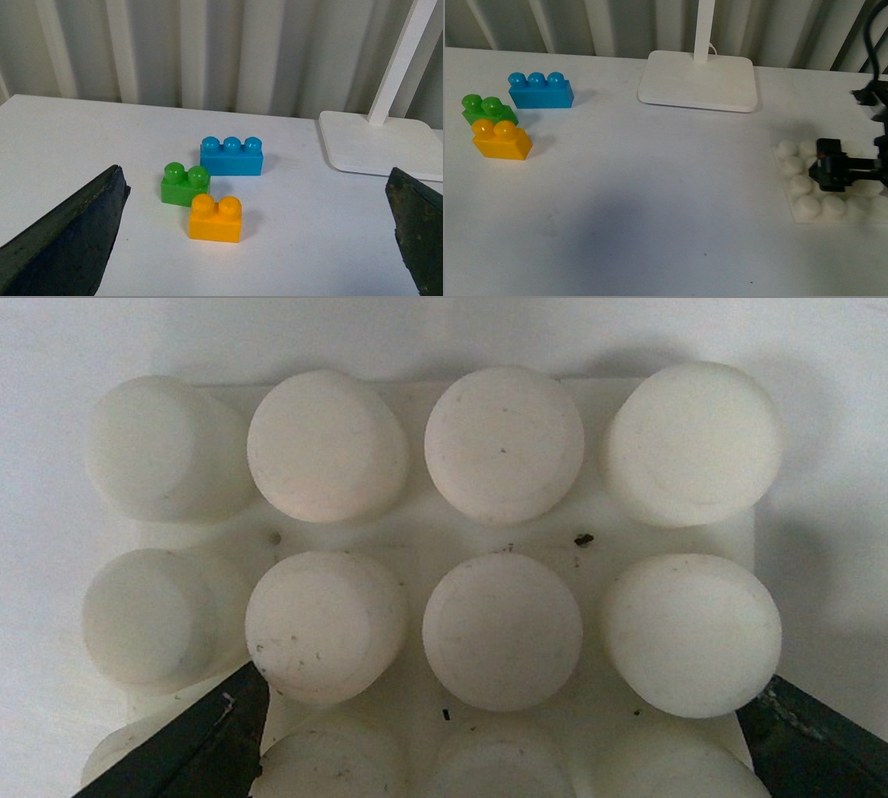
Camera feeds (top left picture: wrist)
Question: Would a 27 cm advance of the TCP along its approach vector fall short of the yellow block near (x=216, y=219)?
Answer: No.

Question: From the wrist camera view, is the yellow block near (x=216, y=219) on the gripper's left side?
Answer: Yes.

